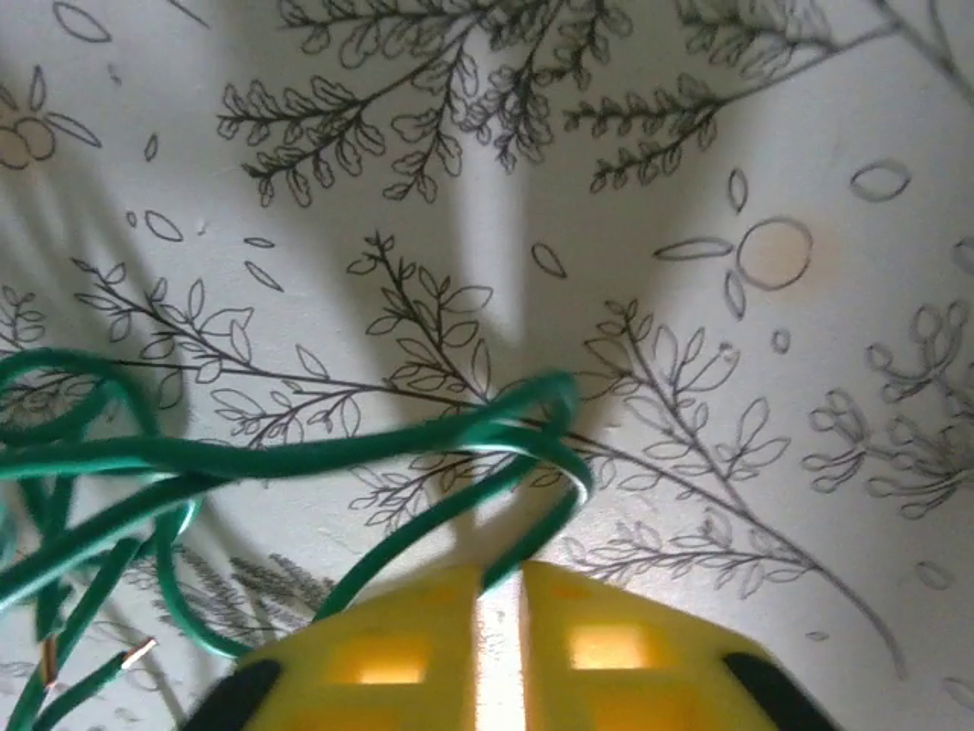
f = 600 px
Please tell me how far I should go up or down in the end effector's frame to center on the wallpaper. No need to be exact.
Up by 6 cm.
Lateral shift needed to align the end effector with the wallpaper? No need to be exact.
Left by 2 cm.
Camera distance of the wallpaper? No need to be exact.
7 cm.
